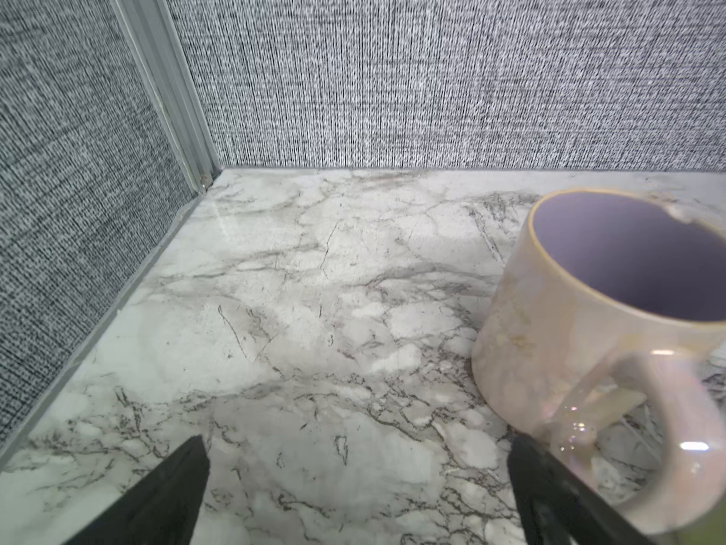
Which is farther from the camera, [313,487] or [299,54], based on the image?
[299,54]

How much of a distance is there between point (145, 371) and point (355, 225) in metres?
0.230

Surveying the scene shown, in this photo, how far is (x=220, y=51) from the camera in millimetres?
402

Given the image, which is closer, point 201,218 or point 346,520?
point 346,520

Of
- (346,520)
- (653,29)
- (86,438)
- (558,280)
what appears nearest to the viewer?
(558,280)

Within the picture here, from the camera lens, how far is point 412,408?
0.203 m

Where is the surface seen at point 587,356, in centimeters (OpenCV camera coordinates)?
(9.5, 3.3, 13.0)

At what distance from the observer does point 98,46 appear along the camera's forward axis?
321 mm

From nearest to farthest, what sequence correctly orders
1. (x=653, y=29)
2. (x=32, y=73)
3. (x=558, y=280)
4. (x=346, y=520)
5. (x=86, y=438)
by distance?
(x=558, y=280)
(x=346, y=520)
(x=86, y=438)
(x=32, y=73)
(x=653, y=29)

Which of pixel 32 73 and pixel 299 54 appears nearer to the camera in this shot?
pixel 32 73

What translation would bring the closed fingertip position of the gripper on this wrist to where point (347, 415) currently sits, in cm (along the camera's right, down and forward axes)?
(-0.7, 3.6, 10.8)

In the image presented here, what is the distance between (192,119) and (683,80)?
0.642m

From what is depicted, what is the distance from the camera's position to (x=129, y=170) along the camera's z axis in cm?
36.3

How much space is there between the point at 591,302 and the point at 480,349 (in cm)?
9.2

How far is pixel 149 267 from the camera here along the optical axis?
30.1 cm

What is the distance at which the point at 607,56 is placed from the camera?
38.9cm

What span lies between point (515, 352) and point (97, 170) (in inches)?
16.60

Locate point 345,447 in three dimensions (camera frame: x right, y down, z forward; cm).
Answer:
(-1.1, 10.2, 18.7)

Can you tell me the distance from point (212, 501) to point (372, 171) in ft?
1.226

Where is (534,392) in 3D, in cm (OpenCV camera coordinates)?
(9.1, 5.9, 16.2)

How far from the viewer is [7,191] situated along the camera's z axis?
9.52 inches

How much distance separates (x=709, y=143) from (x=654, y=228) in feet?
1.495

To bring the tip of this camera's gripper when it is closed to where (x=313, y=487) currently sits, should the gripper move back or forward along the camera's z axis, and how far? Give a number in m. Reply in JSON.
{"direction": "forward", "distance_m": 0.080}

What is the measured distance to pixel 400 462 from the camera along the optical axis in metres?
0.181

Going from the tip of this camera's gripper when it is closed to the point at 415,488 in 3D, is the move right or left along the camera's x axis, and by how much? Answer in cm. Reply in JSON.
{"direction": "right", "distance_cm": 3.3}

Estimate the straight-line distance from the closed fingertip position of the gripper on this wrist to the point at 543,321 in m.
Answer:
0.101

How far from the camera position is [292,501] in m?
0.168
